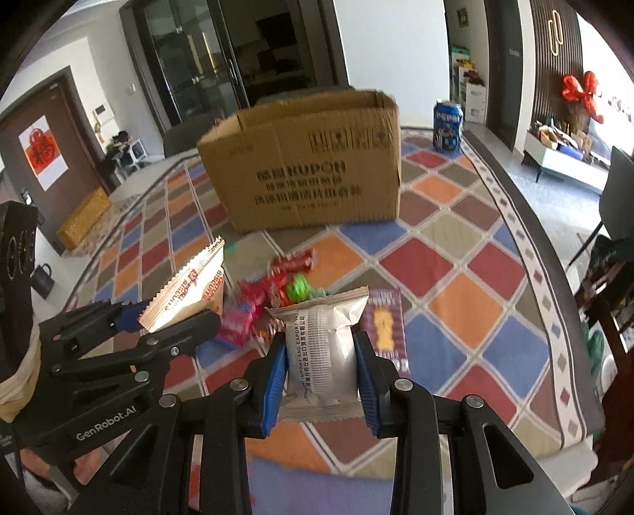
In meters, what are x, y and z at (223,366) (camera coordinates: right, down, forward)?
(-0.097, 0.094, 0.220)

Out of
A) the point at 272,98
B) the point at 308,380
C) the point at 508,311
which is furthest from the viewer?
the point at 272,98

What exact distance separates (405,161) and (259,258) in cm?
32.6

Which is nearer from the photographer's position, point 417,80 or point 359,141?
point 359,141

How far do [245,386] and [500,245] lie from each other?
0.323m

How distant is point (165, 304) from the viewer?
0.108 m

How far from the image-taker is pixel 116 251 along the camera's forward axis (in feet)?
1.383

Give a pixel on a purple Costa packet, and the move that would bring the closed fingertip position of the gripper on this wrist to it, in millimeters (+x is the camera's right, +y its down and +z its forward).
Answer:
(384, 329), offset (54, 11, 71)

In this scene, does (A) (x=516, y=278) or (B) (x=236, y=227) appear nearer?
(A) (x=516, y=278)

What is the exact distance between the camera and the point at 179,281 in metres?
0.116

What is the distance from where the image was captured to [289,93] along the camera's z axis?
26.20 inches

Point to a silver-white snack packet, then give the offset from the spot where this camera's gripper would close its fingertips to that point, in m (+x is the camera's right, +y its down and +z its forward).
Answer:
(321, 344), offset (-0.001, -0.006, -0.030)

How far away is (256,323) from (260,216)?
0.147 meters

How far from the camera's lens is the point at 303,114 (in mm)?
319

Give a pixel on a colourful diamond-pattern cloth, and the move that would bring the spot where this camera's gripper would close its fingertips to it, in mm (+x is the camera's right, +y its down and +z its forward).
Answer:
[456, 261], offset (156, -50, 122)

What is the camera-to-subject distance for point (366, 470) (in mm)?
136

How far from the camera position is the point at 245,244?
33.1cm

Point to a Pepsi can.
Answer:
(447, 124)

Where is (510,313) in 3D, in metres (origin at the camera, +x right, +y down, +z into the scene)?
(0.199, 0.042, 0.196)

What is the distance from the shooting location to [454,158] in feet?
1.318

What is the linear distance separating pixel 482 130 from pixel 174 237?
3.580 metres
